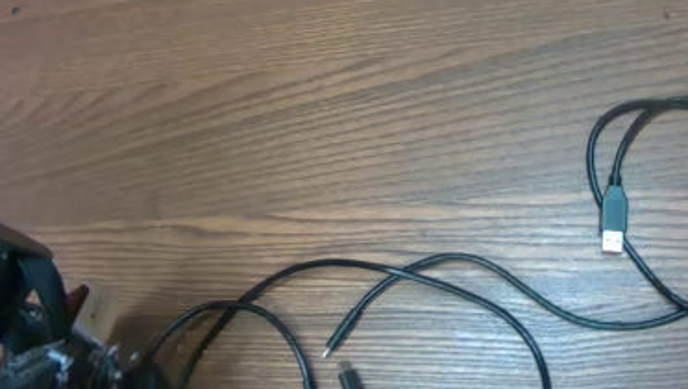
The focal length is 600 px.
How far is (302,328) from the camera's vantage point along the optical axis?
418 mm

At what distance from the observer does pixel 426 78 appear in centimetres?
44.3

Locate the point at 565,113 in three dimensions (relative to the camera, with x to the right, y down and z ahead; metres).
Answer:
(0.154, -0.056, 0.401)

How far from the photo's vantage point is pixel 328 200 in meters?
0.440

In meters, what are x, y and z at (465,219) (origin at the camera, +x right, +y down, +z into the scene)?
(0.083, 0.017, 0.403)

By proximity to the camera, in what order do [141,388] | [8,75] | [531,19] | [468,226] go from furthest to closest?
[8,75]
[531,19]
[468,226]
[141,388]

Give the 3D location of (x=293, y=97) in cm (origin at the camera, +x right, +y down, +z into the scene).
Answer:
(-3.9, -7.7, 47.5)

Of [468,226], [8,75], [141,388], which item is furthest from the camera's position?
[8,75]

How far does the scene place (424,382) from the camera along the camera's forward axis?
382 millimetres

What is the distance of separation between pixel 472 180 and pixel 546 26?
130 mm

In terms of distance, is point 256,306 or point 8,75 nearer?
point 256,306

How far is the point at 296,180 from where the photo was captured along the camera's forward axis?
0.453m

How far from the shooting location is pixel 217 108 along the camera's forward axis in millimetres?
495

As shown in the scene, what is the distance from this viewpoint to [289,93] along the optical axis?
478 millimetres

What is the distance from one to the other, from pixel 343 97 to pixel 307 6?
0.094m

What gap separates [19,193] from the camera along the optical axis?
0.532m

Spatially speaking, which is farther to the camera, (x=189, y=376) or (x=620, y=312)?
(x=189, y=376)

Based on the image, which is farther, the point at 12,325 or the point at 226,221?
the point at 226,221

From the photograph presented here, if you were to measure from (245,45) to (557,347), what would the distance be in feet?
1.106

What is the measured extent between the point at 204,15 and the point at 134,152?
132mm

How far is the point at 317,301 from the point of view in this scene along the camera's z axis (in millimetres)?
420

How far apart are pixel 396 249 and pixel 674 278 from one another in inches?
6.96

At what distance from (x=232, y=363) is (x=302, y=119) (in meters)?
0.183
